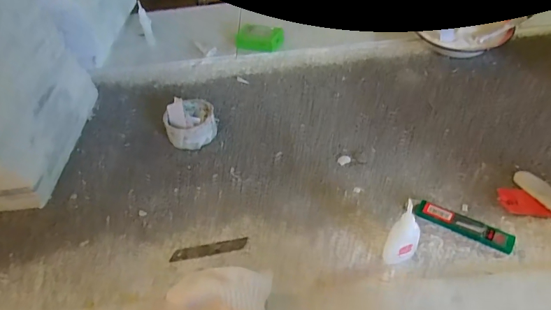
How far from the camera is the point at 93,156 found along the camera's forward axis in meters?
0.672

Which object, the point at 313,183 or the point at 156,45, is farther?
the point at 156,45

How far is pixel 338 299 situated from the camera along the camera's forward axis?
44.5 centimetres

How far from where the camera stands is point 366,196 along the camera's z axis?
558 millimetres

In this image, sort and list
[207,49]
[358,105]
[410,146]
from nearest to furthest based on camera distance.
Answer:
[410,146] < [358,105] < [207,49]

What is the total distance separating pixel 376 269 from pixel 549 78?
53.9 cm

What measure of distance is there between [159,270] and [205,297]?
0.111 metres

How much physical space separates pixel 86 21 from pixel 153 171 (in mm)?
406

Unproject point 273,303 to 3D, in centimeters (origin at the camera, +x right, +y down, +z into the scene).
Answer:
(-0.2, 16.7, 44.5)

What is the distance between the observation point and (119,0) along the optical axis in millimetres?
984

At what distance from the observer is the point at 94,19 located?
857mm

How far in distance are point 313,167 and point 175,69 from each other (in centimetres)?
41.9

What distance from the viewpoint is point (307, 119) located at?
2.293ft

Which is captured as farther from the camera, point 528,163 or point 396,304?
point 528,163

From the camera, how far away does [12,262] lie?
53.0 centimetres

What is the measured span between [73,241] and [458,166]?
1.844 ft

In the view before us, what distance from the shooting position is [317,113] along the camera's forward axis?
711mm

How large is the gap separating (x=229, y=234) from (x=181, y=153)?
0.642ft

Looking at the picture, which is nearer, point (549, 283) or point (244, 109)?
point (549, 283)

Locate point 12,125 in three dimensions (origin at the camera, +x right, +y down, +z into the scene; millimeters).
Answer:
(-373, -42, 560)

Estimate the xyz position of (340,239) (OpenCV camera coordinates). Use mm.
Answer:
(83, 109, 507)

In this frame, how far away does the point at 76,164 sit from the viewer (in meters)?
0.662

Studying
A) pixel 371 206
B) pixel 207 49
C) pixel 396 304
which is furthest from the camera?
pixel 207 49
